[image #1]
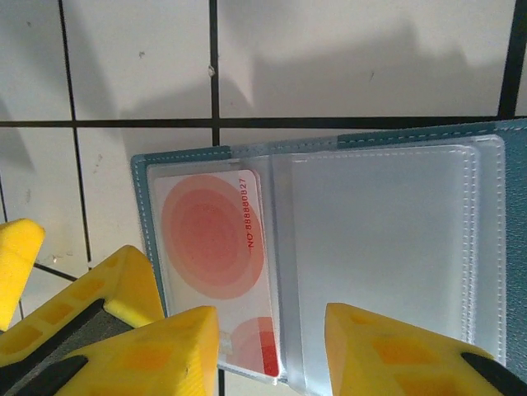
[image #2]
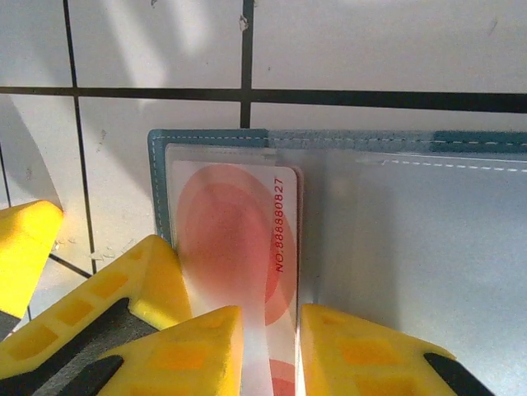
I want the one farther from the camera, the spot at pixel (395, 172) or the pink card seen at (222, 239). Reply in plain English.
The pink card seen at (222, 239) is further away.
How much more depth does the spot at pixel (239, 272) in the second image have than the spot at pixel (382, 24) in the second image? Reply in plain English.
0.031 m more distance.
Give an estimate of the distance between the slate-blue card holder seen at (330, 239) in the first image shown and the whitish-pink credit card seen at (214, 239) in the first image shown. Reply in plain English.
Roughly 0.049 m in a straight line.
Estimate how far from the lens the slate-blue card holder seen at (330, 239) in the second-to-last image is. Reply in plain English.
Somewhere near 0.119 m.
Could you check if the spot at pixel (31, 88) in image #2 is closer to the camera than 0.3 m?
yes
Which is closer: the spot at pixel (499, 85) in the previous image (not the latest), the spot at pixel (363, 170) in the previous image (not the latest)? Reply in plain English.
The spot at pixel (499, 85) in the previous image (not the latest) sits closer.
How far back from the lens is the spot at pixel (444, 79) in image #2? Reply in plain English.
Estimated at 0.073 m.
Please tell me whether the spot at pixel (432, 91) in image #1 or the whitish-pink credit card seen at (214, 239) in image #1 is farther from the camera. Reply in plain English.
Looks like the whitish-pink credit card seen at (214, 239) in image #1.
